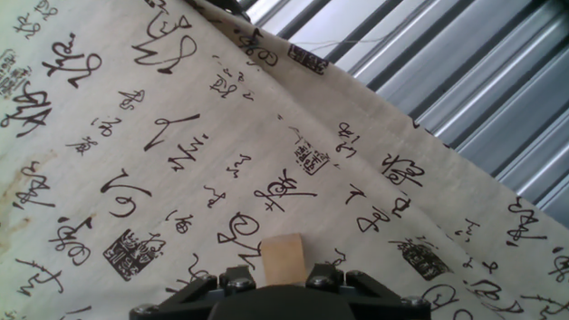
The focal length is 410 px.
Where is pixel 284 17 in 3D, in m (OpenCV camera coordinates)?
(0.000, -0.116, 0.333)

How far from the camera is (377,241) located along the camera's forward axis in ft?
1.07

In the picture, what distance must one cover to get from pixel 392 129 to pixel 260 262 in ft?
0.49

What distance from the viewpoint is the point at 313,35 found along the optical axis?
1.090ft

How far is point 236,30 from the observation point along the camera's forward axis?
31.4 cm

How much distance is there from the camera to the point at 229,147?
0.33 meters

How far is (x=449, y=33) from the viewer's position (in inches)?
13.08

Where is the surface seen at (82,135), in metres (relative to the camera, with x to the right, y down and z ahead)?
(-0.160, -0.019, 0.327)

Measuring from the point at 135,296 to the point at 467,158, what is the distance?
0.28 meters

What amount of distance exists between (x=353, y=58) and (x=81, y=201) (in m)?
0.24

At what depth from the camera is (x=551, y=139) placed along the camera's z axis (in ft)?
1.08

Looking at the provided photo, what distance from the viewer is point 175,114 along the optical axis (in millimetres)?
328

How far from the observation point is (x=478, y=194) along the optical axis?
12.79 inches

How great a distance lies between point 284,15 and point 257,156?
0.12 metres

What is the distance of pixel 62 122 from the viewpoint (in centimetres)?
32.7

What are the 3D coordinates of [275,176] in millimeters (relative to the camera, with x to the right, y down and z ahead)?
(-7, 13, 327)

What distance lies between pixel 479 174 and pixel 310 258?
0.492 feet

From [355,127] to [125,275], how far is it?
0.706 ft
